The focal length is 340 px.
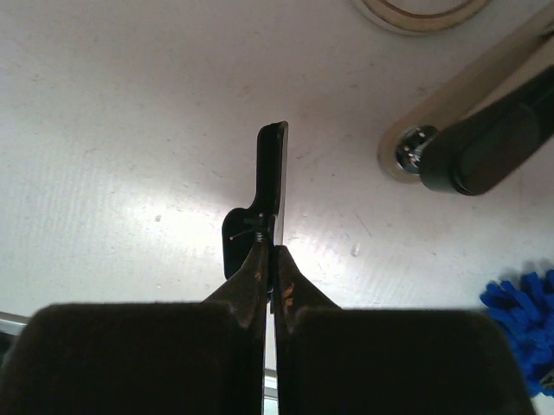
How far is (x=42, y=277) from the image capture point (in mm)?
206

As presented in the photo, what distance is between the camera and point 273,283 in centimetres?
11.0

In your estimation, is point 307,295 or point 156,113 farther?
point 156,113

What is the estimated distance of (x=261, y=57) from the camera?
0.587 feet

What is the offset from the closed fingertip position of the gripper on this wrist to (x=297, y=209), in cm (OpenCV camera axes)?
(1.4, -1.8, 5.7)

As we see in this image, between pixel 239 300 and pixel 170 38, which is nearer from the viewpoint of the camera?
pixel 239 300

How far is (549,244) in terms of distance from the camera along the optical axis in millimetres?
229

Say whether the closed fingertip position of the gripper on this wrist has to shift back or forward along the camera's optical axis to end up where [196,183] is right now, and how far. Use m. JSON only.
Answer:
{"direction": "forward", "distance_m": 0.047}

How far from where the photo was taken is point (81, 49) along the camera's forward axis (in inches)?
6.72

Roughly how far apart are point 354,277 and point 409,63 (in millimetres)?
131

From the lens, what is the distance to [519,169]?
21.0 centimetres

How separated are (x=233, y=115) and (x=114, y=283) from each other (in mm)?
126

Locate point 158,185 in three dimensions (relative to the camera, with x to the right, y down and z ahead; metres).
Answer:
(-0.067, -0.015, 0.195)

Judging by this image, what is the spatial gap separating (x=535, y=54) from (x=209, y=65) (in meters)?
0.160

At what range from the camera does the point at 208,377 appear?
35 millimetres

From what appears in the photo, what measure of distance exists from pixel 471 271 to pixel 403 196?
76 millimetres

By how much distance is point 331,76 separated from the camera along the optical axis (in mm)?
185

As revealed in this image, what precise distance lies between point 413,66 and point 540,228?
140mm

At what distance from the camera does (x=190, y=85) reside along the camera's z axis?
180 mm

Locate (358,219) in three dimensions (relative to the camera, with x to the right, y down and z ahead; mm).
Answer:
(51, 5, 211)

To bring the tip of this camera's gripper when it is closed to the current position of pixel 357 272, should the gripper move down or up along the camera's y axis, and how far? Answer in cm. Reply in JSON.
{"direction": "down", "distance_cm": 2.3}

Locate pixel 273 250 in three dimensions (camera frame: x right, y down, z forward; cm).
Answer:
(-0.1, 1.5, 13.5)

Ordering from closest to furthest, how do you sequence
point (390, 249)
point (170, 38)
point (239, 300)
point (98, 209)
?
point (239, 300), point (170, 38), point (98, 209), point (390, 249)

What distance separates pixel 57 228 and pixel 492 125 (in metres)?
0.229

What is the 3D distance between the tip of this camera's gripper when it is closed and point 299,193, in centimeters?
6.3

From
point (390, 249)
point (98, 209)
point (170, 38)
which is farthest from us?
point (390, 249)
